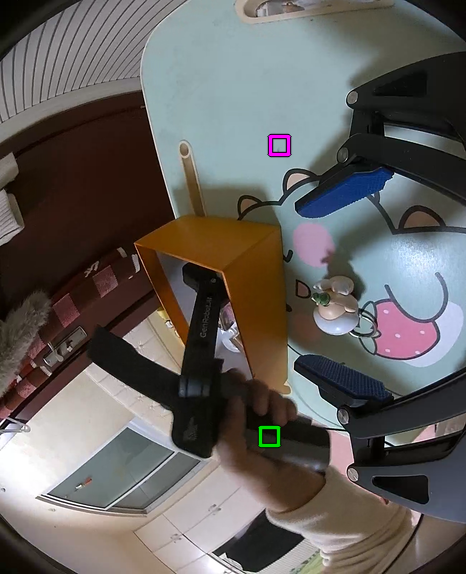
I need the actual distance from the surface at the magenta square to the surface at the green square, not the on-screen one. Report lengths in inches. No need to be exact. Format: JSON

{"value_in": 8}

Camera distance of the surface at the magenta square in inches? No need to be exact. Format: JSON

{"value_in": 5}

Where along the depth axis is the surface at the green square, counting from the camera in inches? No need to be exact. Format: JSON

{"value_in": 5}

